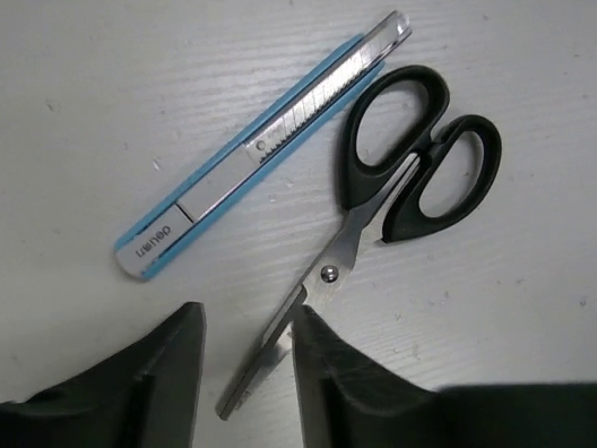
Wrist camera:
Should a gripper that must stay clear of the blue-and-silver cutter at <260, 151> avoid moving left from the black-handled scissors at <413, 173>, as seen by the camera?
Yes
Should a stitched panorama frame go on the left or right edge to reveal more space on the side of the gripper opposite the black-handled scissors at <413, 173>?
Left
